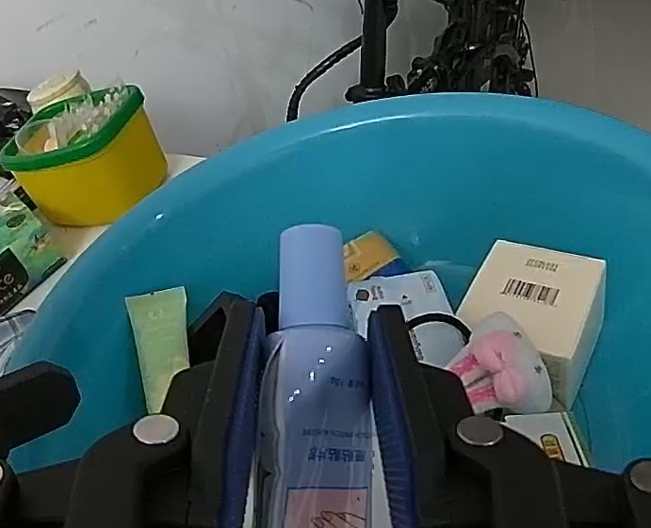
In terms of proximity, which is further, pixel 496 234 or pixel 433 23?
pixel 433 23

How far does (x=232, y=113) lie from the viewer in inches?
42.47

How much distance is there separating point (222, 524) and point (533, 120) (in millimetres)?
272

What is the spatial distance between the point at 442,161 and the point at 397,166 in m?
0.027

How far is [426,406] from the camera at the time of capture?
91mm

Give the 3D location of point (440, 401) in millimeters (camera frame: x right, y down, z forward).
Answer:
(19, 23, 93)

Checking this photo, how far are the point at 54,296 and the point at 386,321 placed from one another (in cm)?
22.8

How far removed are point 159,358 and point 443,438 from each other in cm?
22.6

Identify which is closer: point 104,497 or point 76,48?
point 104,497

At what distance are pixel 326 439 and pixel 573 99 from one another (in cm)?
184.5

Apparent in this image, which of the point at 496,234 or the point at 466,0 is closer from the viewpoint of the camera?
the point at 496,234

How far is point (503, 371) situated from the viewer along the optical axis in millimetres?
214

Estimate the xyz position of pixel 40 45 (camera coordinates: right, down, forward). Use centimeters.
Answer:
(-41.3, -30.4, 72.0)

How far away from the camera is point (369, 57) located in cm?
81.7

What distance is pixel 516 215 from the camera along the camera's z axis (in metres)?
0.308

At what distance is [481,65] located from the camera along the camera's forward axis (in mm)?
1234

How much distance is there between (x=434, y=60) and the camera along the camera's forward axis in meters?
1.066

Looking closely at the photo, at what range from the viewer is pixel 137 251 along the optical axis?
313 millimetres

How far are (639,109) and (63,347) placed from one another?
1.754 m

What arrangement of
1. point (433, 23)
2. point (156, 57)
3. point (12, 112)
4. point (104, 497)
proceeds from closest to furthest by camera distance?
point (104, 497) < point (12, 112) < point (156, 57) < point (433, 23)

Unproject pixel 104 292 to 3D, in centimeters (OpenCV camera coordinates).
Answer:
(-11.9, 1.8, 29.9)

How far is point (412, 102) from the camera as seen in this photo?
0.328m

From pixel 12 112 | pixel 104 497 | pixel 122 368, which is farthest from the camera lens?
pixel 12 112
